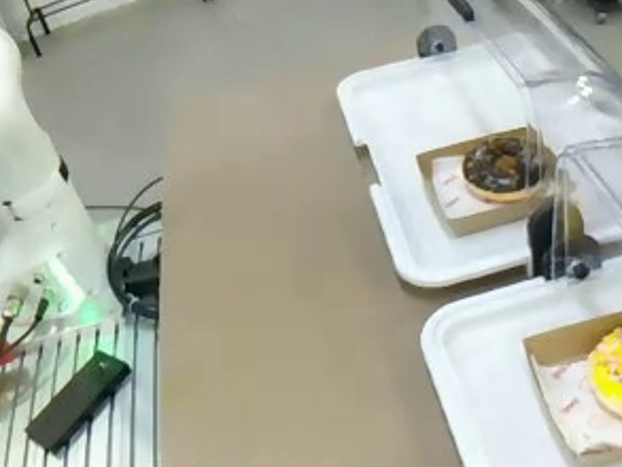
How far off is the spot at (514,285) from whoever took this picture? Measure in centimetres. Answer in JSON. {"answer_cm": 68}
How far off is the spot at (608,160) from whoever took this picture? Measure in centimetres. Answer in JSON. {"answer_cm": 54}
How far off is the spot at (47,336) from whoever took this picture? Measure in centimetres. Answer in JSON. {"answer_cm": 104}
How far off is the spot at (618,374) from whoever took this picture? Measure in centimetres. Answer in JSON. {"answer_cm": 56}
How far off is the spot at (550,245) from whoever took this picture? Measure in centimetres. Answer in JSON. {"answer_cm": 66}
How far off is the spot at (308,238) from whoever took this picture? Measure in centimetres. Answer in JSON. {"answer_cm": 85}
